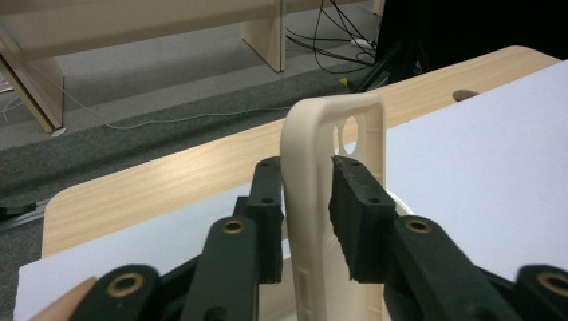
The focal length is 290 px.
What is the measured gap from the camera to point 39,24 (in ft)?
3.833

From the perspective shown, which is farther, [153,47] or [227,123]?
[153,47]

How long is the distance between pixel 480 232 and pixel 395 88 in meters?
0.265

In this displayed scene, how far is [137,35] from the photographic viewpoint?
1345 millimetres

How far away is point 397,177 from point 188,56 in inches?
76.05

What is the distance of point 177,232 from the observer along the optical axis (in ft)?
0.829

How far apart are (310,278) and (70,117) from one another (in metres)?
1.791

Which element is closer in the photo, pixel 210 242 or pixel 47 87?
pixel 210 242

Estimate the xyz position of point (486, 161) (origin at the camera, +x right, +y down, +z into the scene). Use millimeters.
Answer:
(219, 0, 311)

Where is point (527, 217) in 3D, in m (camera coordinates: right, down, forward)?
(0.221, 0.051, 0.262)

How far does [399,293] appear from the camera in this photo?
0.222 ft

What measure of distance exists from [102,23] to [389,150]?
1.427 meters

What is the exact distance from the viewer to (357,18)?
2.295 metres

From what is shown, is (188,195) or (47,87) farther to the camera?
(47,87)

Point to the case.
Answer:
[328, 201]

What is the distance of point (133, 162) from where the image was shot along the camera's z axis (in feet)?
4.142

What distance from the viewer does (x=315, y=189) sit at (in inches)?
3.83

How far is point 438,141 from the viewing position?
333 mm
